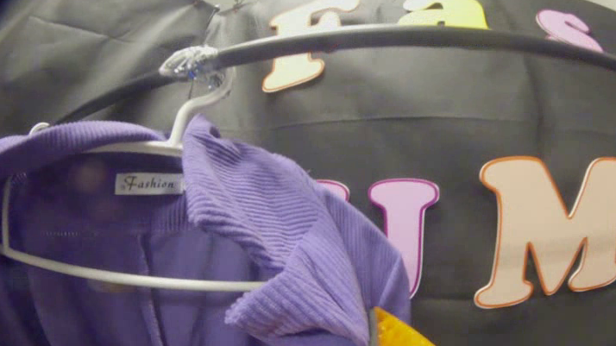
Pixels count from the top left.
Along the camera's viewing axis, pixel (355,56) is fifty-six centimetres out.
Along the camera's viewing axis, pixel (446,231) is thirty-nine centimetres out.
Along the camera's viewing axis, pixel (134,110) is fifty-eight centimetres out.
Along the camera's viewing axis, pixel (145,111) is sixty centimetres out.
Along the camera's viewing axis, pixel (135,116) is fifty-eight centimetres out.
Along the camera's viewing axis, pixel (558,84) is thirty-six centimetres out.
